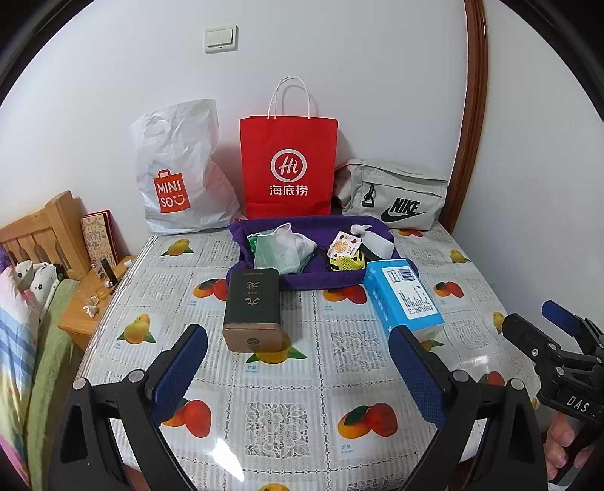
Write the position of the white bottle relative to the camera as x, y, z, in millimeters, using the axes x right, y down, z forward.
[157, -46, 471]
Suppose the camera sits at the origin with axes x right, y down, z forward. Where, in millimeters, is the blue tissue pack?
[167, 58, 342]
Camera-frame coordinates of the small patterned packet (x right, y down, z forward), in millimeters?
[92, -38, 478]
